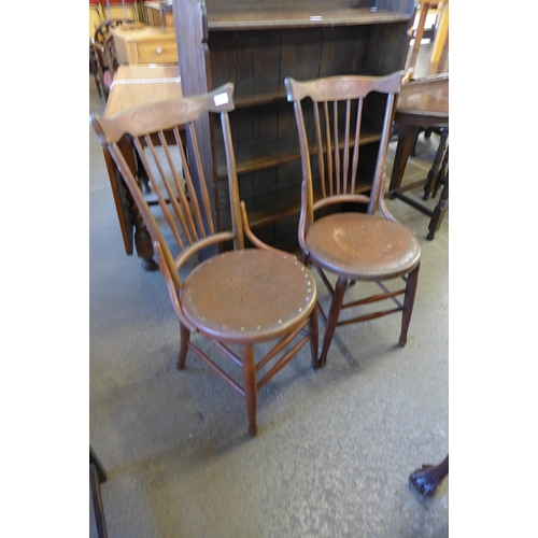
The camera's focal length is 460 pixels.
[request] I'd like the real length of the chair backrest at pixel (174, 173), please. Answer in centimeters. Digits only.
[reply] 53
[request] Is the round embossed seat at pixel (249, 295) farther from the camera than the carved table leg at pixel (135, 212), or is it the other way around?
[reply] carved table leg
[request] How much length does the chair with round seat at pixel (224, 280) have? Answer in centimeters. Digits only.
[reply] 95
